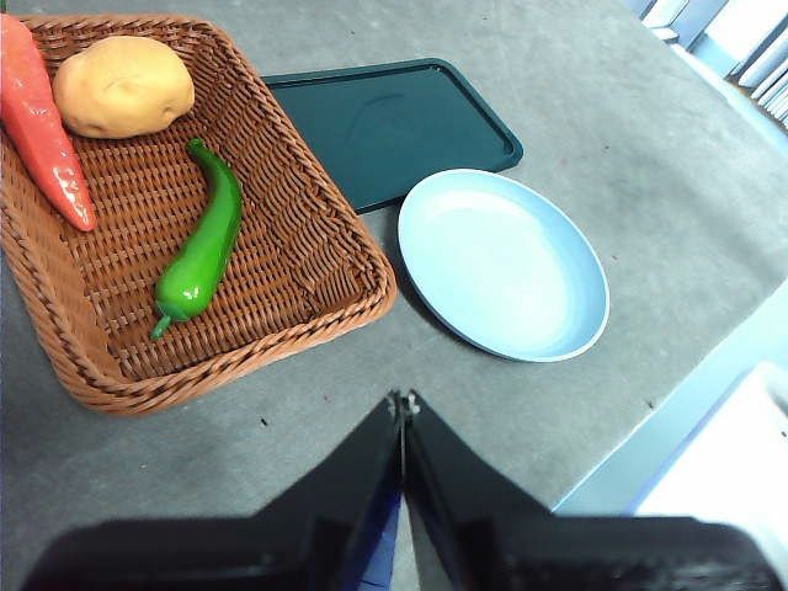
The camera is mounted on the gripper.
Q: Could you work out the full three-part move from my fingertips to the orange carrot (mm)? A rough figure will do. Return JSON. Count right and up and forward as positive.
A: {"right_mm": -219, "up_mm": 49, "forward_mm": 237}
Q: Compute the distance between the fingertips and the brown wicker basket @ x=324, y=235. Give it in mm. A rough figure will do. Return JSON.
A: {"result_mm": 270}
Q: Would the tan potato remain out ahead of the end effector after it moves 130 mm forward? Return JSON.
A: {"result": true}
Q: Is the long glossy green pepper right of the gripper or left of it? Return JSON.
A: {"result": "left"}
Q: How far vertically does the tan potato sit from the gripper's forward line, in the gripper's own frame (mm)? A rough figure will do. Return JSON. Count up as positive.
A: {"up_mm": 72}
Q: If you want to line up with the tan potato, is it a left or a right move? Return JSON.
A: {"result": "left"}
